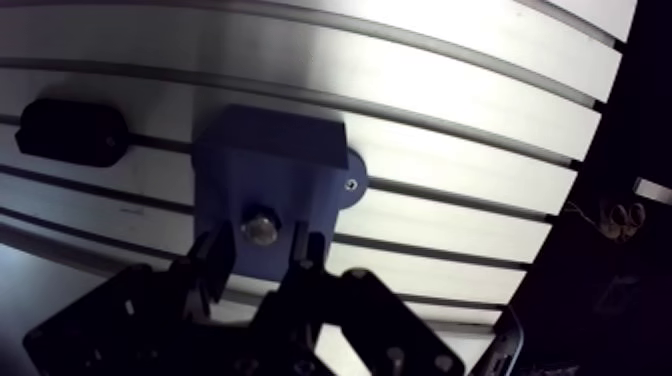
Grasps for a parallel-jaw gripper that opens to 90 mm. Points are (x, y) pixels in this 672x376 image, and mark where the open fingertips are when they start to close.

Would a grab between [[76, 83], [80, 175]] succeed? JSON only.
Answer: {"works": true}

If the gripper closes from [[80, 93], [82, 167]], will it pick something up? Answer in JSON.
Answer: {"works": true}

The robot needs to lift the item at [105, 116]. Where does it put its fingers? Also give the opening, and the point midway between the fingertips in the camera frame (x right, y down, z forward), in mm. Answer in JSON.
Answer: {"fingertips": [[67, 173], [75, 79]], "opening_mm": 79, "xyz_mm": [-196, -52, 234]}

